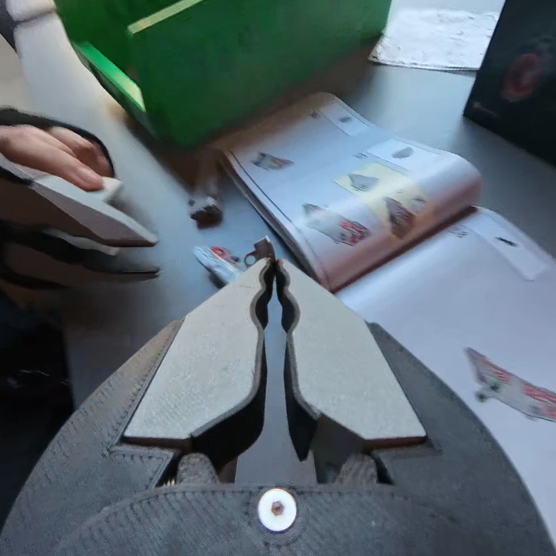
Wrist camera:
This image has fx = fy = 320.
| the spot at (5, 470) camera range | 23 centimeters |
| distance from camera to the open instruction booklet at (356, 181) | 23 centimeters |
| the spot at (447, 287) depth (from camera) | 19 centimeters |
